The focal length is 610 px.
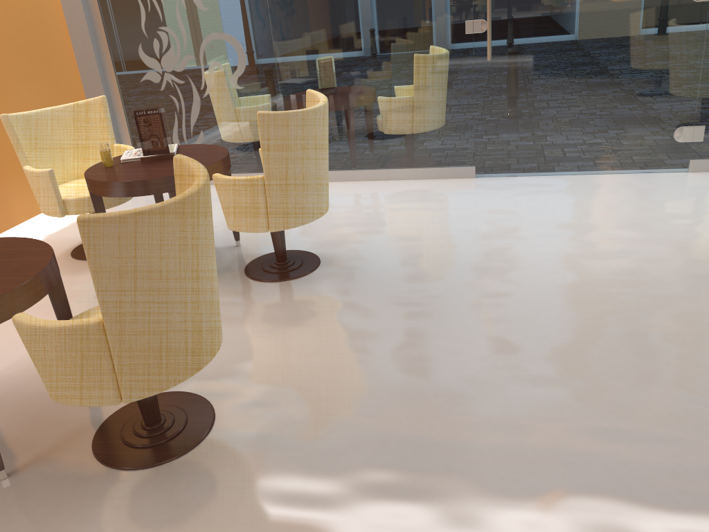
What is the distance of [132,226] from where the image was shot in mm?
1776

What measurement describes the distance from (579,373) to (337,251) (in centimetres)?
187

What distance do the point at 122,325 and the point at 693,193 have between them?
4.04 m

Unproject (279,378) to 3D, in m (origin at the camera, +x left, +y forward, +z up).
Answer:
(0.33, 2.70, -0.50)

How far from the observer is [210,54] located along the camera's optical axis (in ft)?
17.3

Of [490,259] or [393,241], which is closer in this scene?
[490,259]

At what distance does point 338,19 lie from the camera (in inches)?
194

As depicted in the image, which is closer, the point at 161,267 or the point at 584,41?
the point at 161,267

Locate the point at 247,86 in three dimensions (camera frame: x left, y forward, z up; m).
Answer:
(0.93, 5.32, 1.55)

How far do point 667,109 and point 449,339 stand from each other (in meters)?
3.05

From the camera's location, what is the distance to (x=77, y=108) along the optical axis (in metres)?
4.40

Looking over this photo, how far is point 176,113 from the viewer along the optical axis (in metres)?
5.57

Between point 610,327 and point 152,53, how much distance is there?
446 centimetres

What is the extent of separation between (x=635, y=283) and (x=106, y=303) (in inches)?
102

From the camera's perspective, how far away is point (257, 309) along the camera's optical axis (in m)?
3.33

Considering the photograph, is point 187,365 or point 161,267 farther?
point 187,365

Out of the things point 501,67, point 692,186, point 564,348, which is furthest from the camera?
point 501,67

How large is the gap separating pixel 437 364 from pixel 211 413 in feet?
3.21

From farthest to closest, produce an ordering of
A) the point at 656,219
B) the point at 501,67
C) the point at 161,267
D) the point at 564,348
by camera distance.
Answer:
the point at 501,67
the point at 656,219
the point at 564,348
the point at 161,267

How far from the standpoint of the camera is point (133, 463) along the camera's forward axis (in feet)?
7.42

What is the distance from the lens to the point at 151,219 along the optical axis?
1814mm

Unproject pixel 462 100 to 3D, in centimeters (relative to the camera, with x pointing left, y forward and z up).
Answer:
(-87, 497, 134)

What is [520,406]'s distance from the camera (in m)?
2.37
